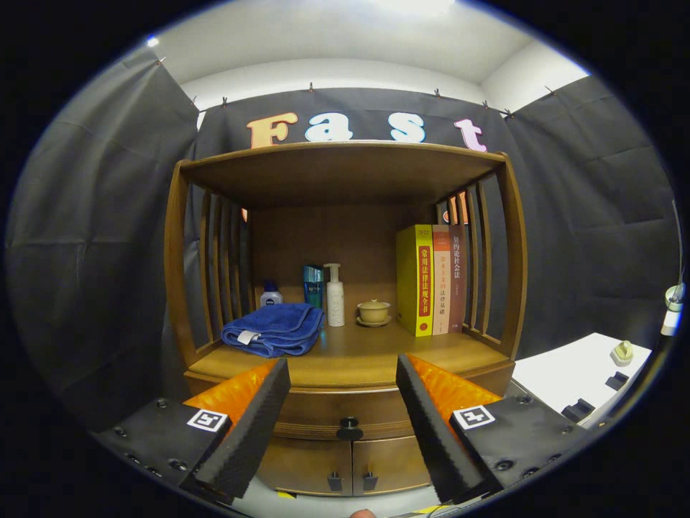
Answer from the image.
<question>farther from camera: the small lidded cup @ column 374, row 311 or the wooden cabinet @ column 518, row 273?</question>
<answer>My answer is the small lidded cup.</answer>
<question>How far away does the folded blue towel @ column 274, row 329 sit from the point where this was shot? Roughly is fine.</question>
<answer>The folded blue towel @ column 274, row 329 sits about 42 cm away.</answer>
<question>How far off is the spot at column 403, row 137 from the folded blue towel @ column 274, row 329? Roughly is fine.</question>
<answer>Roughly 90 cm.</answer>
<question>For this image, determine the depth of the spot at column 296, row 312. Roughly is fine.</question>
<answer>Estimated at 48 cm.</answer>
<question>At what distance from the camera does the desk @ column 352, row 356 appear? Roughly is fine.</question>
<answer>It's 40 cm away.</answer>
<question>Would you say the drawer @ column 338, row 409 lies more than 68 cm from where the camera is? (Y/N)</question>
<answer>N</answer>
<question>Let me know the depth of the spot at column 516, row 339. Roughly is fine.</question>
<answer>It's roughly 29 cm from the lens.</answer>
